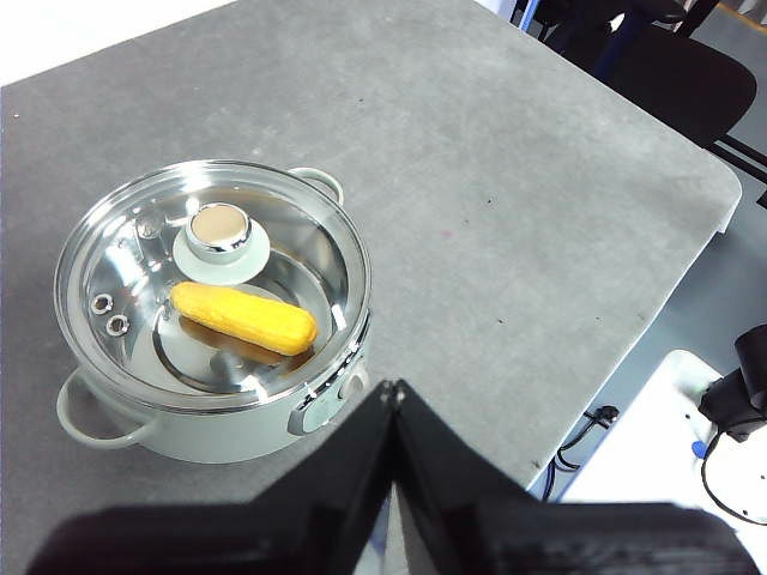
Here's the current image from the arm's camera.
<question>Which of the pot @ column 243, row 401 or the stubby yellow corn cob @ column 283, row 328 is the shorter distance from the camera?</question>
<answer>the pot</answer>
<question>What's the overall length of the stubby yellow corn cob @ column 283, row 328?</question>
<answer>13.6 cm</answer>
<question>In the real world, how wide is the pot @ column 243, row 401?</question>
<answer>23.0 cm</answer>
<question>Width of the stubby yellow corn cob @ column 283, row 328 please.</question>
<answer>3.9 cm</answer>
